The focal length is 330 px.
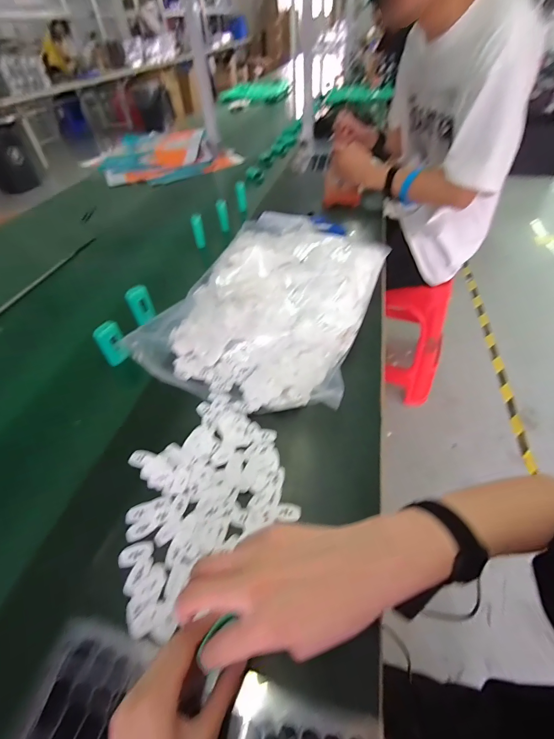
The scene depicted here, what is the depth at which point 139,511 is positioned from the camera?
36.3 centimetres

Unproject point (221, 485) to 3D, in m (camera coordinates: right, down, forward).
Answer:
(-0.065, 0.135, 0.381)

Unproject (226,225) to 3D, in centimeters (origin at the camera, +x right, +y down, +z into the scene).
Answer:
(-13.1, -37.3, 84.9)

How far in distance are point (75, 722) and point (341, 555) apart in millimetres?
243

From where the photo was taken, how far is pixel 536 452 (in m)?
1.296

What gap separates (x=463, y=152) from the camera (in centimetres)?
72.1

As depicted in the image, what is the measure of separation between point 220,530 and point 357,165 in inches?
37.79

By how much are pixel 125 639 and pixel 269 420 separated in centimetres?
26.2

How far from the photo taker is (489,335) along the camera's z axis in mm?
1609

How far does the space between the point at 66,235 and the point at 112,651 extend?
5.343 ft

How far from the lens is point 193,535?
34.5 cm

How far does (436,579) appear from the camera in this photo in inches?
8.78

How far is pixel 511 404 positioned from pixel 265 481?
1330 millimetres

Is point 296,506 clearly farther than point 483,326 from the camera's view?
No

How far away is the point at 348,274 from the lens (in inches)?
21.61

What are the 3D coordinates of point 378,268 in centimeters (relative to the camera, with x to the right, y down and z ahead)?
(19.8, -19.7, 63.6)

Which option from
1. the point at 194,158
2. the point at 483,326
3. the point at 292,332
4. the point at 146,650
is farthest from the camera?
the point at 483,326

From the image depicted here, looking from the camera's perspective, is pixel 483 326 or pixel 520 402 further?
pixel 483 326

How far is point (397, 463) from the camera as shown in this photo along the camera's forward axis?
4.095 ft

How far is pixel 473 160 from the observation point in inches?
28.65

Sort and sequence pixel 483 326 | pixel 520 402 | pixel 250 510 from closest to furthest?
pixel 250 510 → pixel 520 402 → pixel 483 326

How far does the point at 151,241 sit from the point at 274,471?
2.728ft

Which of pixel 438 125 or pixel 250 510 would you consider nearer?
pixel 250 510
